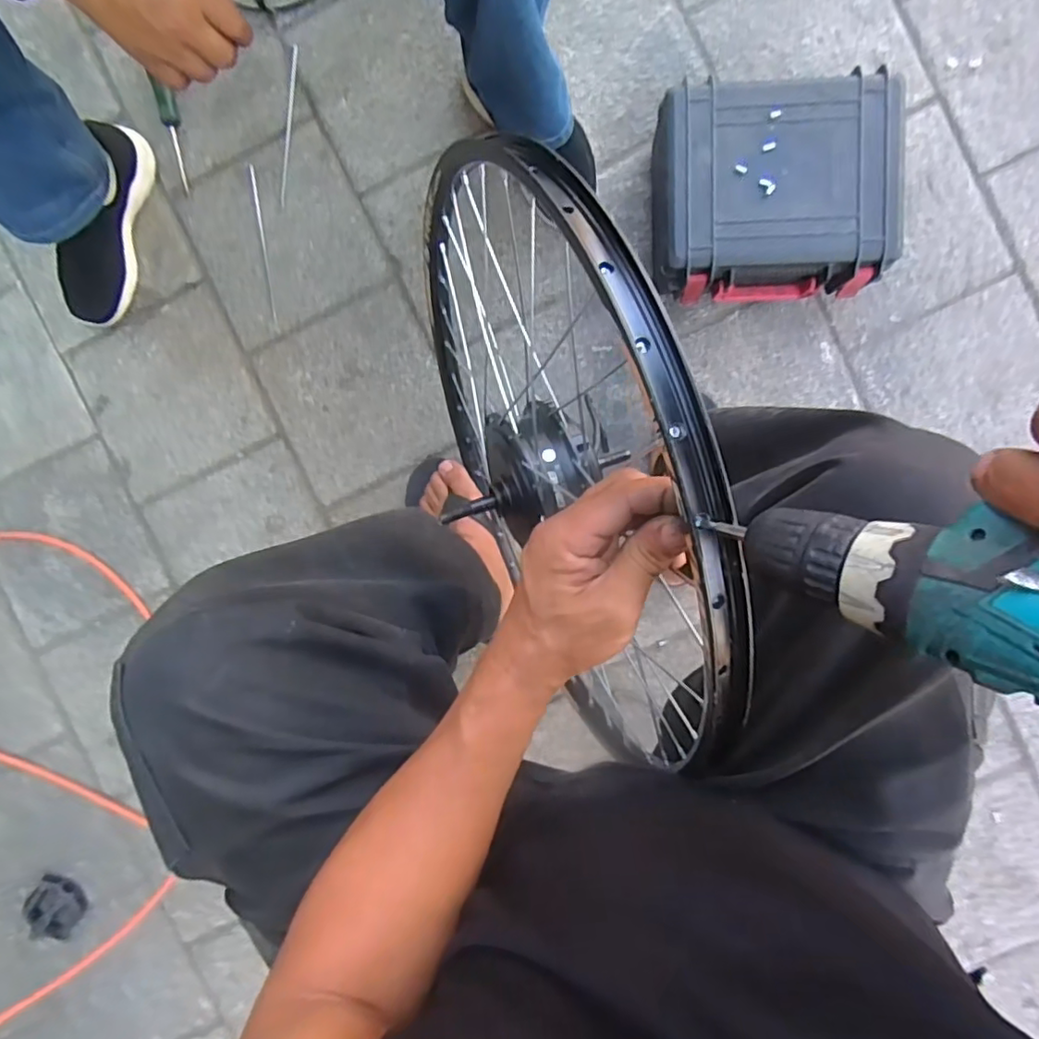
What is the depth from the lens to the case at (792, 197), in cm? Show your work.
Opposite edges: (651, 183), (904, 183)
Physical span parallel to the image plane ≈ 30.7 cm
Span in the image = 904 − 651 = 253 px
Focal length ≈ 590 px
Depth = focal length × physical span / span in the image = 590 × 30.7 / 253 = 71.6 cm
